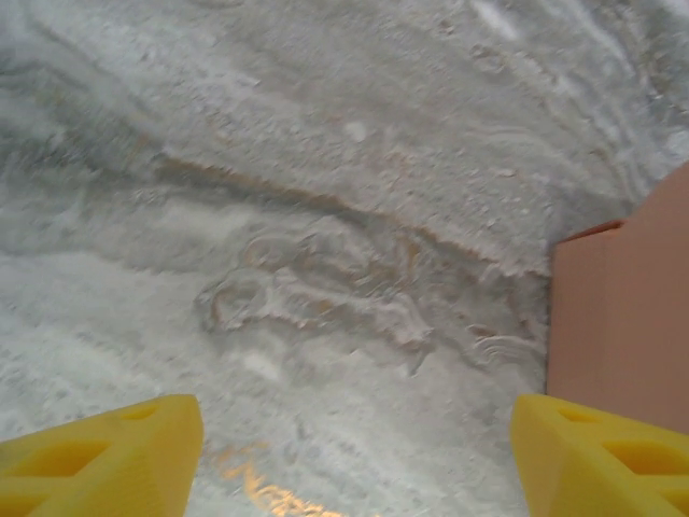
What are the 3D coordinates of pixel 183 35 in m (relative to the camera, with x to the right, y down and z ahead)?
(-0.074, -0.100, 0.186)

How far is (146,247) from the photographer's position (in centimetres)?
17.0

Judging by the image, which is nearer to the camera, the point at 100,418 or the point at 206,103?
the point at 100,418

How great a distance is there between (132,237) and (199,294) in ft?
0.114

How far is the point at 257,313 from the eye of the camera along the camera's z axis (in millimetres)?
178

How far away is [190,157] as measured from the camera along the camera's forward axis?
17.9cm

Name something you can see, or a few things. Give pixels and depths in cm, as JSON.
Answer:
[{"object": "paper box", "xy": [624, 312], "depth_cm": 17.1}]

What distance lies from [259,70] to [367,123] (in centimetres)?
5.6

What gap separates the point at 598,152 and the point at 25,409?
0.303 metres

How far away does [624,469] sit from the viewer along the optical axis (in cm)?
6.0

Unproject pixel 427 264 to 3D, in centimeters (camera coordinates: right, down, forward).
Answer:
(3.8, 0.3, 20.4)

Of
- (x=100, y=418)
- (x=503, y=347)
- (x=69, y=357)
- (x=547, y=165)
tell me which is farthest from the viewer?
(x=547, y=165)

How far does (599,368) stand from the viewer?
180mm

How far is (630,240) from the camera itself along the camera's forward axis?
0.565 feet

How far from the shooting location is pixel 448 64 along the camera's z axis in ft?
0.737

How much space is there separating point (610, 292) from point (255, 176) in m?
0.162

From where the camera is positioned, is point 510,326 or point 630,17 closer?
point 510,326

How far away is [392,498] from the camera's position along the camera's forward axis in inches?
7.21
